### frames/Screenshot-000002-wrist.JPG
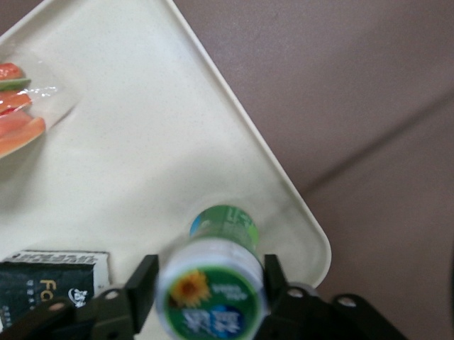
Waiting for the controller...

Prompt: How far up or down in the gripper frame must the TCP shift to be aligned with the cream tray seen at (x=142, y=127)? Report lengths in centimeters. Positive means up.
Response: 7.8

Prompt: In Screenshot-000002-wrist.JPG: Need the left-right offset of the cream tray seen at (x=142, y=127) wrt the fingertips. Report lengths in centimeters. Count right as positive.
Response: -5.3

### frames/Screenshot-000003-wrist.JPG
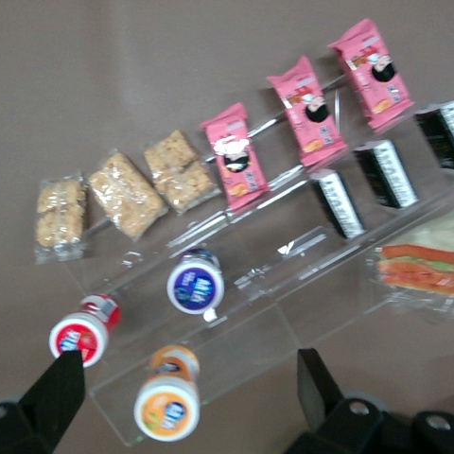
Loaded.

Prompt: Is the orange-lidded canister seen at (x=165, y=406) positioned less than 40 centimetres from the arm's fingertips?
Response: Yes

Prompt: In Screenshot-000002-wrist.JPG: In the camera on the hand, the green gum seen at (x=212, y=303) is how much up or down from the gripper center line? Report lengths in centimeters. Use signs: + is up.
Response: -0.3

